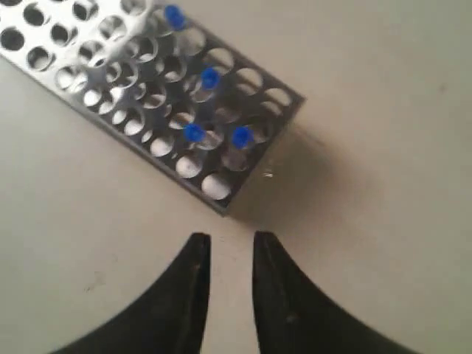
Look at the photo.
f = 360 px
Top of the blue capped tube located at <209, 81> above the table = 12 cm
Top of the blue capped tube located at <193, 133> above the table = 12 cm
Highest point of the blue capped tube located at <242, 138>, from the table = 12 cm
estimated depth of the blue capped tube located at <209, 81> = 25 cm
